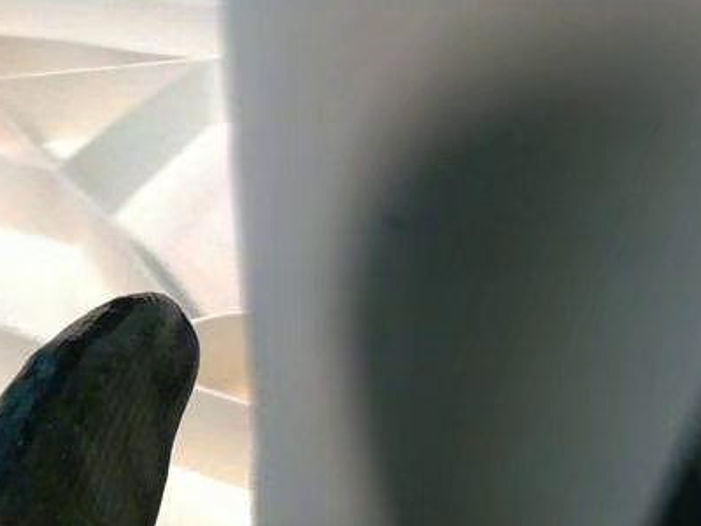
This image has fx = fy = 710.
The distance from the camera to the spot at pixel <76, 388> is 0.069 meters.
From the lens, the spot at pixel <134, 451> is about 0.077 meters away.
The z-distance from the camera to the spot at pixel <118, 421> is 0.074 meters.
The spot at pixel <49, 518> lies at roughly 0.063 meters from the camera.
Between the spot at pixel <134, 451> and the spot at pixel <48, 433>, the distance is 0.013 meters.
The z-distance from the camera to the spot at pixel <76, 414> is 0.068 meters.
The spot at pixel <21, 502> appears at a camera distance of 0.061 meters.
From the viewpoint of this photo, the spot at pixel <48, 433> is 0.065 meters away.
